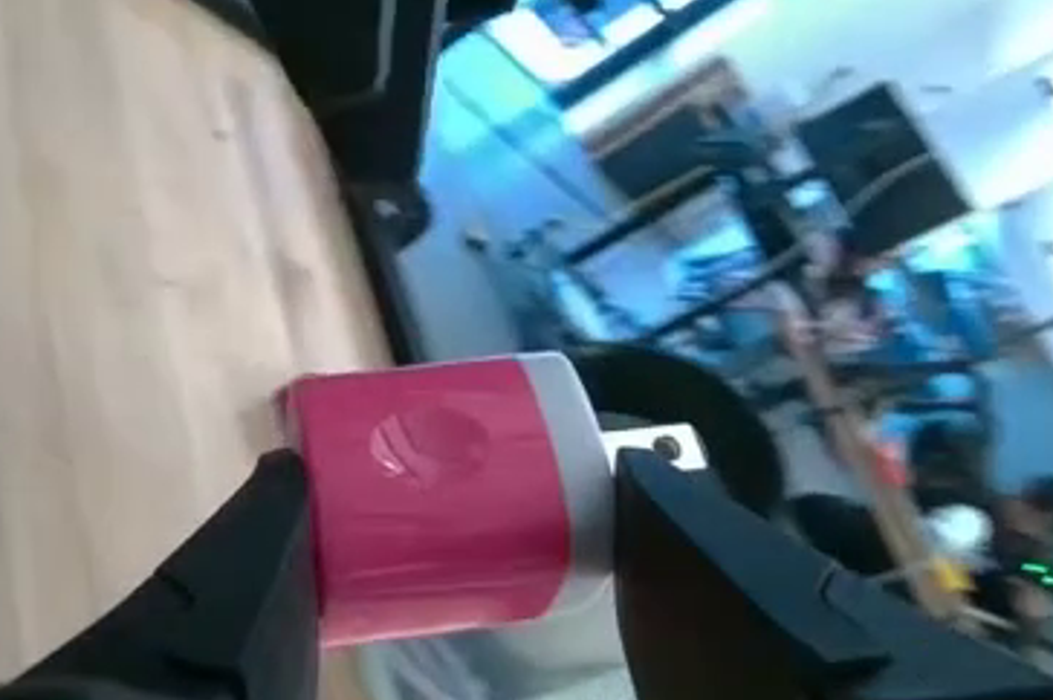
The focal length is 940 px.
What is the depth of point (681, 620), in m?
0.08
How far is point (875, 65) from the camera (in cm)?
385.3
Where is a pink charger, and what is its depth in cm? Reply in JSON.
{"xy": [452, 446], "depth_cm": 9.9}
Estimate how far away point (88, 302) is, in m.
0.38
